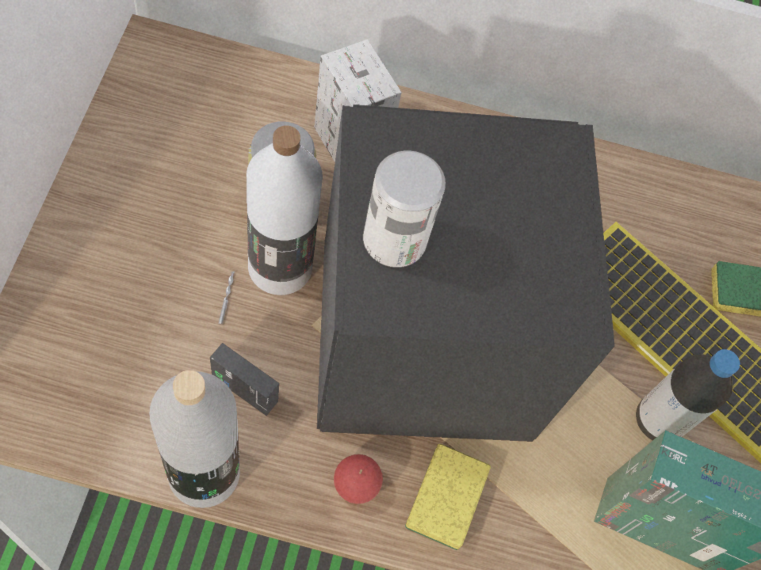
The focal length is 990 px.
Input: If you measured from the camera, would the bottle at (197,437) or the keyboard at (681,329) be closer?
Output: The bottle.
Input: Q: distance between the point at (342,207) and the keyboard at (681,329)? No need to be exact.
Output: Approx. 2 ft.
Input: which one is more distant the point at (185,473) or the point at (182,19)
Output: The point at (182,19).
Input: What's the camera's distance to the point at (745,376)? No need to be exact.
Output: Approx. 4 ft.
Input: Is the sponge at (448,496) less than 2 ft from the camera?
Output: No.
